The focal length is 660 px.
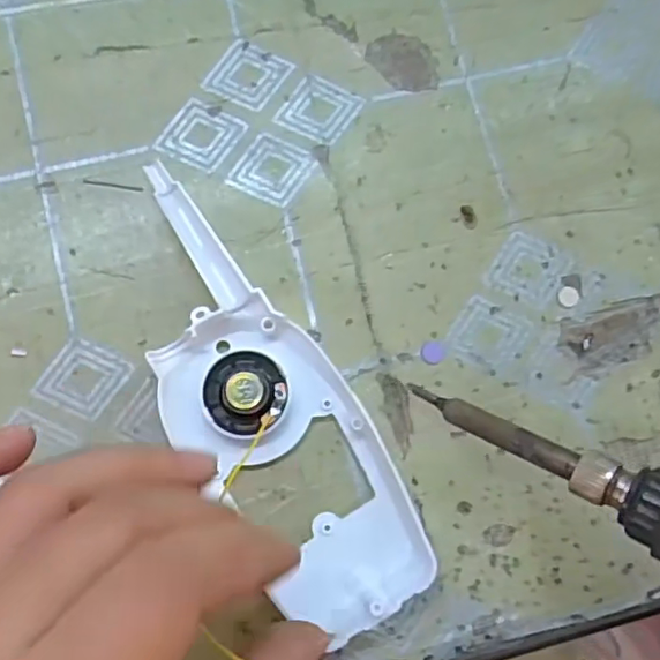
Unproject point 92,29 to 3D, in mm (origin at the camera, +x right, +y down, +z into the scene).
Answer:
(-91, -115, 254)

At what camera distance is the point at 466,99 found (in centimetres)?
26.2

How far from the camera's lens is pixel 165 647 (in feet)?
0.398

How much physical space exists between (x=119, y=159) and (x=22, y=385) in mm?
89

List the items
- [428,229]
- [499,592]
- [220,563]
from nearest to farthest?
1. [220,563]
2. [499,592]
3. [428,229]

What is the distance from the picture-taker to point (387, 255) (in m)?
0.246

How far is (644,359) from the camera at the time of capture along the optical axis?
0.245 meters

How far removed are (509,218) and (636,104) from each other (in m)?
0.073

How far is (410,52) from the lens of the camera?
0.866 ft

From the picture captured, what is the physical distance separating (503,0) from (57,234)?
0.197 m

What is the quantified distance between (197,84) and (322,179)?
0.060 metres

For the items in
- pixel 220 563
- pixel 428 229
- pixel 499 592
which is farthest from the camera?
pixel 428 229

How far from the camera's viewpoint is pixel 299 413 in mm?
229

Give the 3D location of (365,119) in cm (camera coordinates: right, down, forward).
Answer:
(1.3, -8.1, 25.7)

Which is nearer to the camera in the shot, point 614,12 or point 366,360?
point 366,360

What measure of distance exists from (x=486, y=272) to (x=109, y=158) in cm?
14.6

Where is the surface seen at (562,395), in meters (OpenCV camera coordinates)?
(0.083, 0.024, 0.241)

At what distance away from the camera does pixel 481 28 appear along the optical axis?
26.9 cm

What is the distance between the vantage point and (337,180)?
25.0 centimetres

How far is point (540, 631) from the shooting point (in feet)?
0.734

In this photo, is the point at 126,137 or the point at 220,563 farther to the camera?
the point at 126,137

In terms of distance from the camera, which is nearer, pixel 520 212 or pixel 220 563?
pixel 220 563

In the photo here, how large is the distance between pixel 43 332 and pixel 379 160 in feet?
0.453
